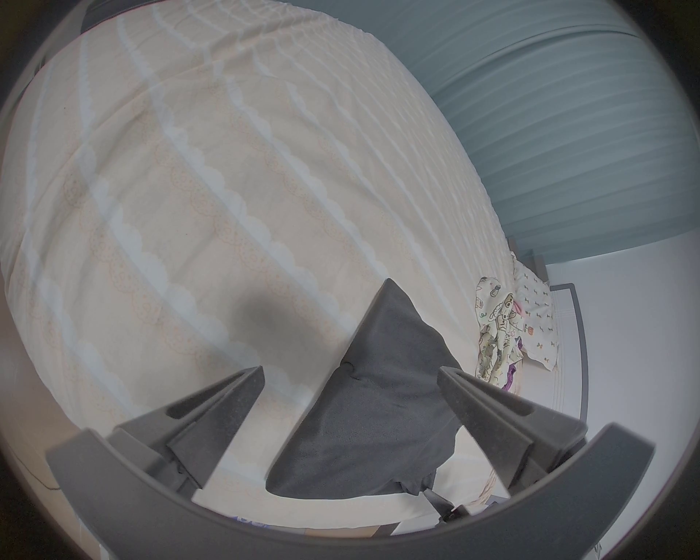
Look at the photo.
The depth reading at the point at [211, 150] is 11.6 cm.
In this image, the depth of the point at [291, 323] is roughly 14.4 cm.
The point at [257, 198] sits 13.9 cm from the camera.
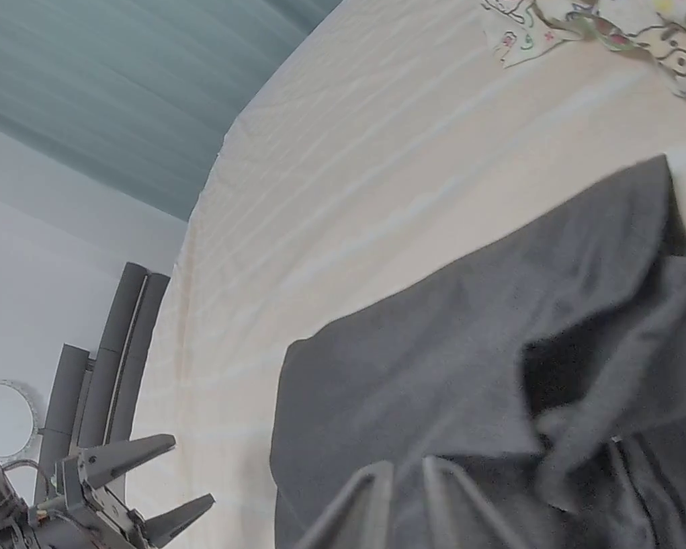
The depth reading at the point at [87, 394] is 186.2 cm.
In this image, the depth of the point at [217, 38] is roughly 138.0 cm.
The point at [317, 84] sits 66.8 cm from the camera.
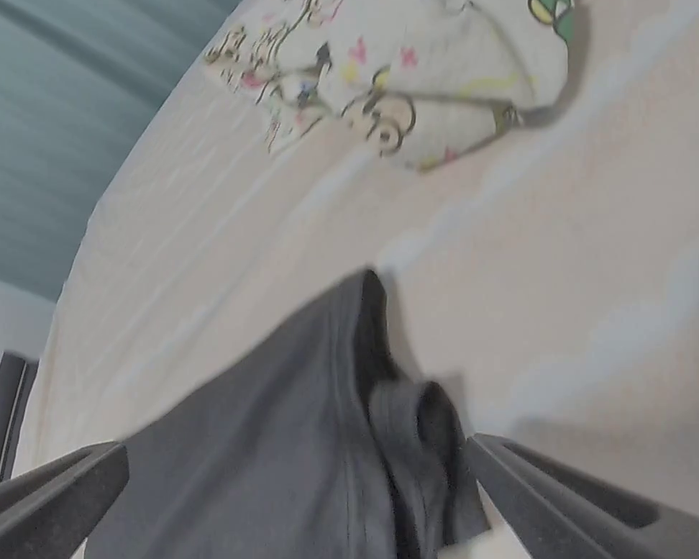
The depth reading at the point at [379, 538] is 10.7 cm.
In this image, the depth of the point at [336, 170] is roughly 22.5 cm.
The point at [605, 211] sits 11.5 cm from the camera.
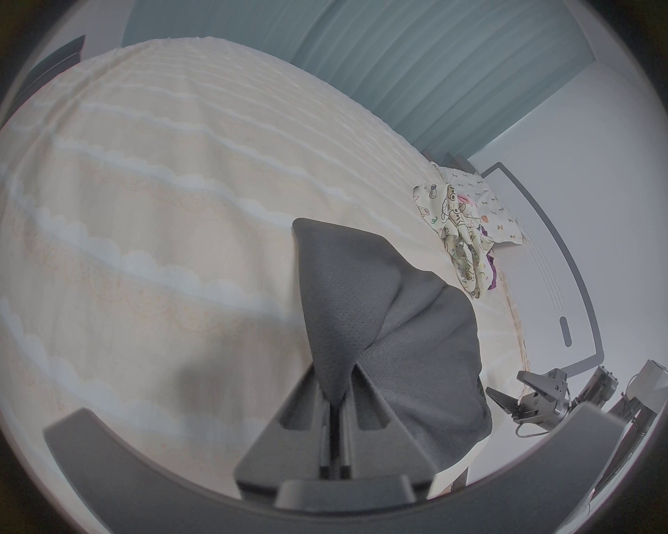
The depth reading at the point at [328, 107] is 40.2 cm.
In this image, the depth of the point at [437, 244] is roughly 35.0 cm.
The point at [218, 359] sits 8.2 cm from the camera.
